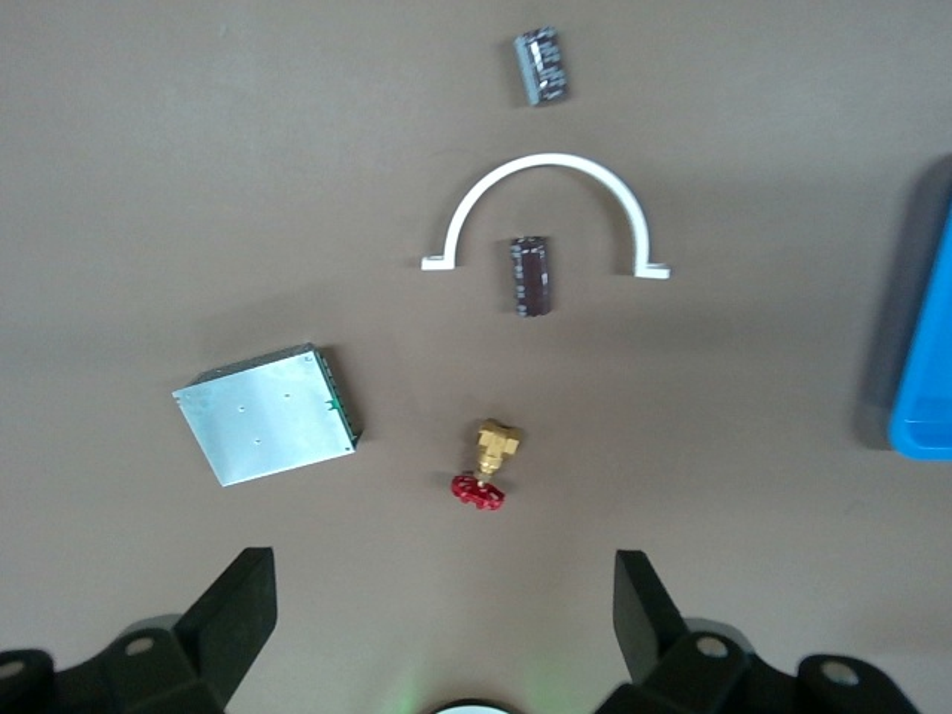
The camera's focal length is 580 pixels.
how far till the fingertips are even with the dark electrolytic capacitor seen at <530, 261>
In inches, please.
12.0 inches
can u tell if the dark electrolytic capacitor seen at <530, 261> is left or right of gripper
right
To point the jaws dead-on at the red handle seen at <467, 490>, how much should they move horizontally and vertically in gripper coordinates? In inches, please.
0.1 inches to the left / 3.3 inches down
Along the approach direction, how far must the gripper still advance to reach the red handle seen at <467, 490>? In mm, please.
352 millimeters
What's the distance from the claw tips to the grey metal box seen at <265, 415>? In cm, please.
37.1 centimeters
